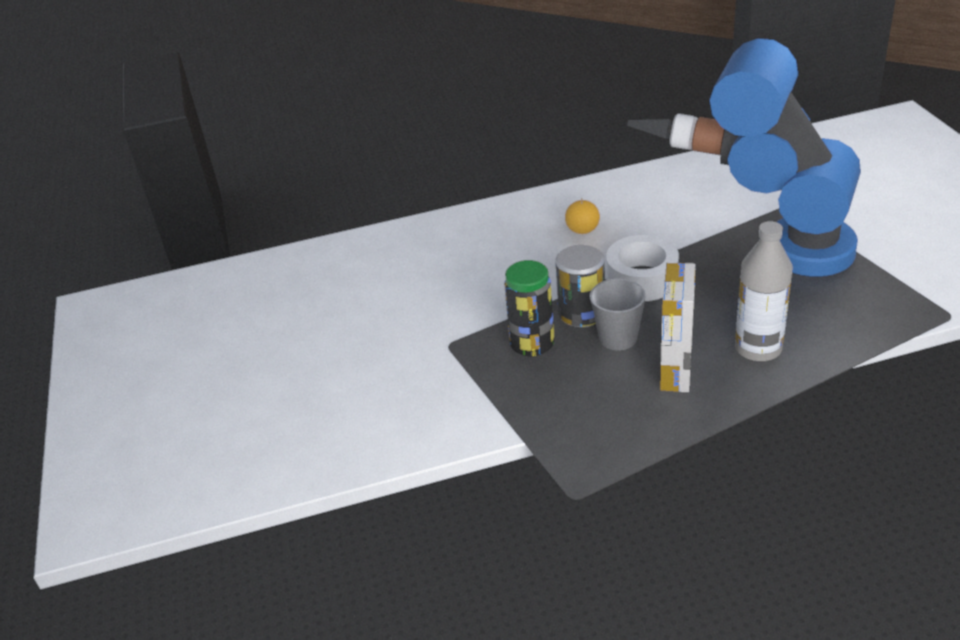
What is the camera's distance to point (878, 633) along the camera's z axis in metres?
1.880

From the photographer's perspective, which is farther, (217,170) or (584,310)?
(217,170)

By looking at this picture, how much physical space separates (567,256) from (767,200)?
476mm

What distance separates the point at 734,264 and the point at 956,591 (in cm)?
81.4

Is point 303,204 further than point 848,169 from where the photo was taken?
Yes

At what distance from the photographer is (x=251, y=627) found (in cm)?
201.6

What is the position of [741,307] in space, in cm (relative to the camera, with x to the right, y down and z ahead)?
(37.2, -1.8, 146.0)

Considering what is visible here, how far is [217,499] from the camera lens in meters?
1.383

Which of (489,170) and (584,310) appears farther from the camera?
(489,170)

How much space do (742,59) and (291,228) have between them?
1.874 metres

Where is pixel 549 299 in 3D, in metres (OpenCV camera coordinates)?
(0.101, -0.030, 1.493)

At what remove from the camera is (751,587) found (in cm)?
198.1

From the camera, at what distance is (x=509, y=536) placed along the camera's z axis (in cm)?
213.1

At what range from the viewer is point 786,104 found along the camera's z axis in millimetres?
1522

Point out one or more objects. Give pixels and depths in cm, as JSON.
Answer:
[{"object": "cup", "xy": [618, 323], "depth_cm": 149.4}, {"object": "bottle", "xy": [763, 296], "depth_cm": 141.8}]

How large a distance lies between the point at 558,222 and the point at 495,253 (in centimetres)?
13.9

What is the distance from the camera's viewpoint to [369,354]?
1.588 m

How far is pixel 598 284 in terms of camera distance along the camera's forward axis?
153.2cm
